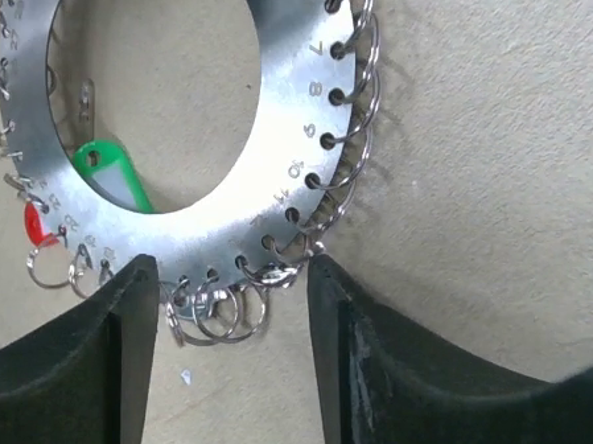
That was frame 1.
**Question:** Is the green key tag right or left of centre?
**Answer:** left

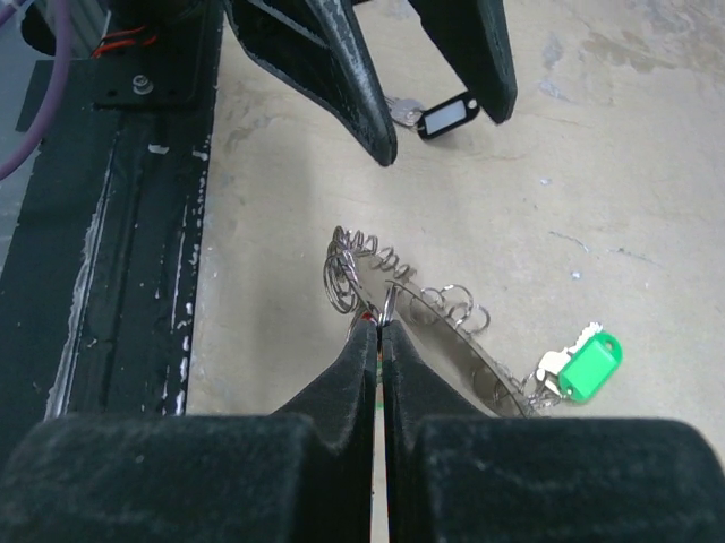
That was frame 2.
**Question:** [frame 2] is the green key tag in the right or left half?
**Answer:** right

